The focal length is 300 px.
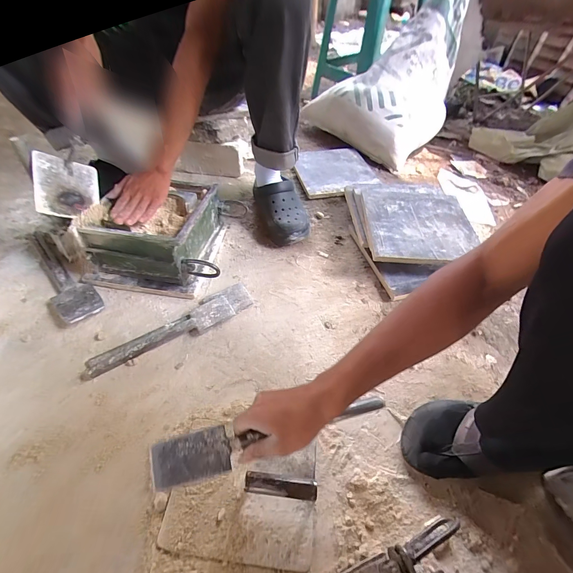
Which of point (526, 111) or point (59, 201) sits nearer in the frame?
point (59, 201)

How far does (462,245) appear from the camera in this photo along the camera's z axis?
2.172 ft

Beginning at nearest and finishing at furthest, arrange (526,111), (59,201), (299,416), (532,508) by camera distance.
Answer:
(299,416) → (532,508) → (59,201) → (526,111)

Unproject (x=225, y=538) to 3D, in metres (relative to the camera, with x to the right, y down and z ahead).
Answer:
(-0.081, 0.338, 0.402)

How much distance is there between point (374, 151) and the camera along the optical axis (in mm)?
1006

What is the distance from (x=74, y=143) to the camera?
557 mm

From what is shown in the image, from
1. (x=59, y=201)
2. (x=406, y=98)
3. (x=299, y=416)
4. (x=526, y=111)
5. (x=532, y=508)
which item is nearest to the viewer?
(x=299, y=416)

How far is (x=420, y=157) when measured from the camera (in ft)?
3.704

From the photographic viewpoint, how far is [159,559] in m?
0.385

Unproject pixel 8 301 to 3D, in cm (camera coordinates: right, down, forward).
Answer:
(-55.8, 3.0, 60.2)

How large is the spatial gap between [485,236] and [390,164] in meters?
0.388

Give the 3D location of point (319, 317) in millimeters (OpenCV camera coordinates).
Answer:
(71, 66, 635)

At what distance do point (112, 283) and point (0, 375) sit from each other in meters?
0.235

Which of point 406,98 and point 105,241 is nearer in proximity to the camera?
point 105,241

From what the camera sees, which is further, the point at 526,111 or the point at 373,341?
the point at 526,111

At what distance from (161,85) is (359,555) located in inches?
39.51

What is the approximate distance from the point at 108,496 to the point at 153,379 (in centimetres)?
17.5

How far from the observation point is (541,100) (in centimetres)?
150.2

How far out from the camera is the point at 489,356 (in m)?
0.603

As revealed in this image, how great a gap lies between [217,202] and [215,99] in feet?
0.832

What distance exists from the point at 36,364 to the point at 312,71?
6.002 feet

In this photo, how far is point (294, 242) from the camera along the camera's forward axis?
74.5 cm

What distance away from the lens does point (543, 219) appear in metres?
0.254
